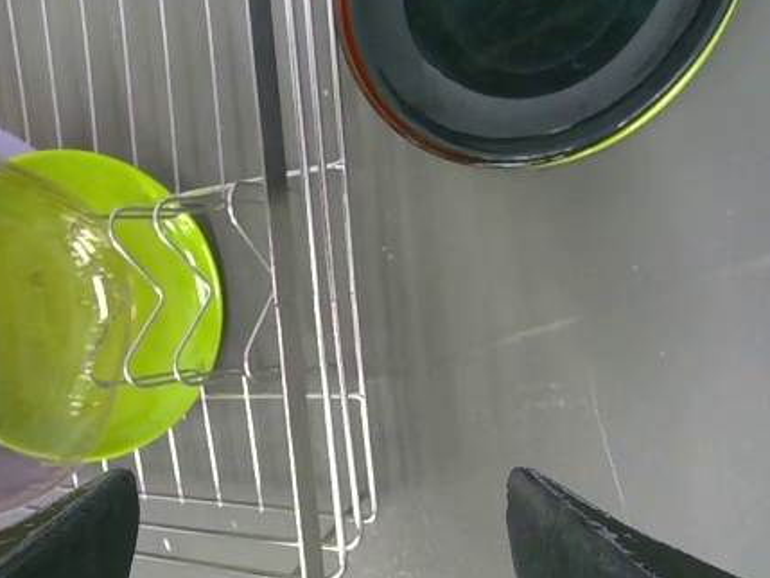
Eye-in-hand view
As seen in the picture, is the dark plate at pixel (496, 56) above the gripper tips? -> yes
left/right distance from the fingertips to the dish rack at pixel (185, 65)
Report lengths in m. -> left by 0.081
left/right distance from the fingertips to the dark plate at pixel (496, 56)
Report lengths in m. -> right by 0.068
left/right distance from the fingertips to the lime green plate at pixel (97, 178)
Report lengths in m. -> left by 0.113
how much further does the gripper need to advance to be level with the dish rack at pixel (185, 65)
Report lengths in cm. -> 30.7
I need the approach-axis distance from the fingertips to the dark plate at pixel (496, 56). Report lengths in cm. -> 20.6
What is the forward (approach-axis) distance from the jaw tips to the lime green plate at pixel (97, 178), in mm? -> 217
